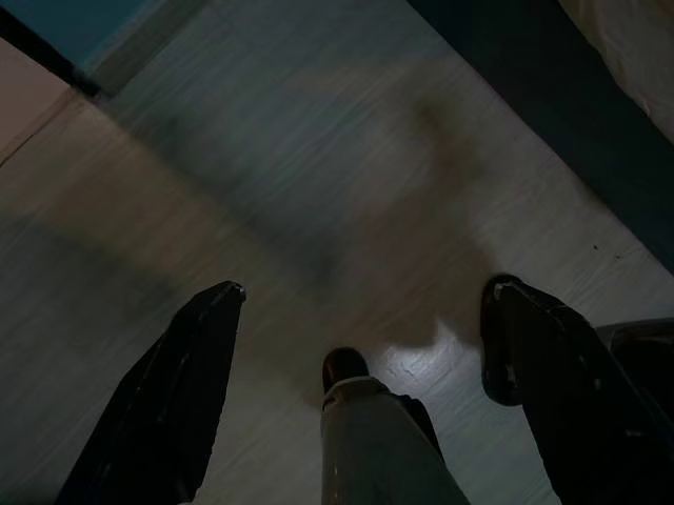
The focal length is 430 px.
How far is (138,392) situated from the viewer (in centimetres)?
7.0

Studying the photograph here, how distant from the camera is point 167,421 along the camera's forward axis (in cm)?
6.7

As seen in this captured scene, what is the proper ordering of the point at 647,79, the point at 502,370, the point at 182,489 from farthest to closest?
the point at 502,370 → the point at 647,79 → the point at 182,489

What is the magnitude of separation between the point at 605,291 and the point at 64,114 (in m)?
0.844

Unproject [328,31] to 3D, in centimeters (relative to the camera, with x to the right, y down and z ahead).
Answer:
(-1.7, -33.6, 65.2)

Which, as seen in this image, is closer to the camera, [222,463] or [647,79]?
[647,79]

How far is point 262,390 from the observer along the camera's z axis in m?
0.610

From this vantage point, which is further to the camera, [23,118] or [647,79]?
[23,118]

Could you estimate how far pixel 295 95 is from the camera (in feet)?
2.099

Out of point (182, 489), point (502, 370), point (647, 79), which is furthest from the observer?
point (502, 370)

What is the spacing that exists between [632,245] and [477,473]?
0.414m

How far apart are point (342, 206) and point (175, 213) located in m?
0.241

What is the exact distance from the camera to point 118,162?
0.621 m

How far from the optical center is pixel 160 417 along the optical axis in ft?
0.217

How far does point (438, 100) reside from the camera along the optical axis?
0.652 m

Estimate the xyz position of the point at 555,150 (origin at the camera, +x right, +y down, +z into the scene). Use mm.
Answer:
(321, -149, 635)

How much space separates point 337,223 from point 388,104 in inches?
7.77

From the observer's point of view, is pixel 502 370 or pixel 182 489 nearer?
pixel 182 489

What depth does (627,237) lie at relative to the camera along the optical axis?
650 mm

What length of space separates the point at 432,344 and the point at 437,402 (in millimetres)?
84

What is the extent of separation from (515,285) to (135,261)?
607mm

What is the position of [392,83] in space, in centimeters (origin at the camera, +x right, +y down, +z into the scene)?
(8.0, -25.5, 65.2)

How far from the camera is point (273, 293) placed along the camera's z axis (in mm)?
617
